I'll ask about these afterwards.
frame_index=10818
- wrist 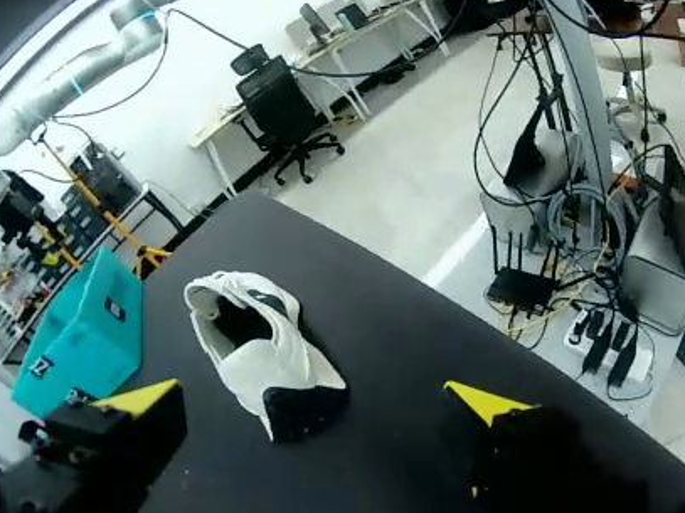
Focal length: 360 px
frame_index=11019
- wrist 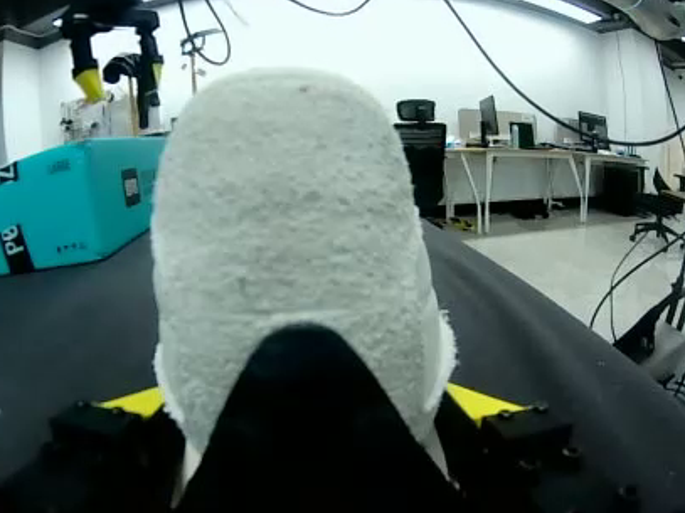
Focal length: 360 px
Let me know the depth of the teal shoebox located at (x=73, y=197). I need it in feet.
1.1 ft
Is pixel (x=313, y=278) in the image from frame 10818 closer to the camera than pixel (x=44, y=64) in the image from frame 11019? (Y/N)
Y
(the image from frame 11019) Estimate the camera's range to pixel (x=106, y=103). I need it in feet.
8.6 ft
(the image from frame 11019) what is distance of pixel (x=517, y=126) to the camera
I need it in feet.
9.5 ft
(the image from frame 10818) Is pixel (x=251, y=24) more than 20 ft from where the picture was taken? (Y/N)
N
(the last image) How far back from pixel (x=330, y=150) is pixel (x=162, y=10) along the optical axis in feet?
7.7 ft
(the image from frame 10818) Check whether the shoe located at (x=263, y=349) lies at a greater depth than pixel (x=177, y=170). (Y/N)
N
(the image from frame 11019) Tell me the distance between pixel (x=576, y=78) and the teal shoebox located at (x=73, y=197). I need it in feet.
15.8 ft
